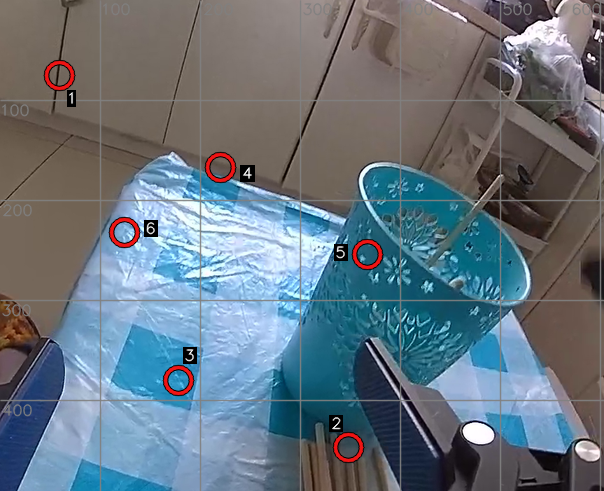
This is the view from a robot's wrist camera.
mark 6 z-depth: 36 centimeters
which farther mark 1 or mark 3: Mark 1
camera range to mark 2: 29 centimeters
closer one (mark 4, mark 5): Mark 5
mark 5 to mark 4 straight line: 109 centimeters
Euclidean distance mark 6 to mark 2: 26 centimeters
